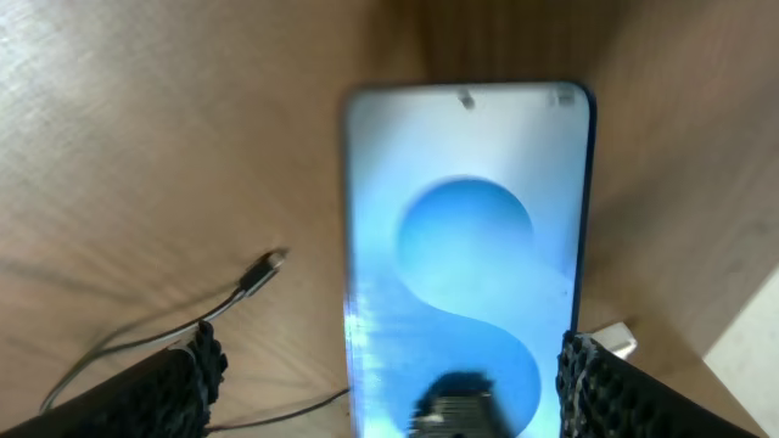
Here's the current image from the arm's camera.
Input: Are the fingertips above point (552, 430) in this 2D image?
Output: yes
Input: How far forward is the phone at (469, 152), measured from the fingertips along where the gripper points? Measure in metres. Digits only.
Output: 0.037
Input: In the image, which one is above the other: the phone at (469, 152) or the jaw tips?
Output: the phone at (469, 152)
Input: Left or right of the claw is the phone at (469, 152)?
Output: right
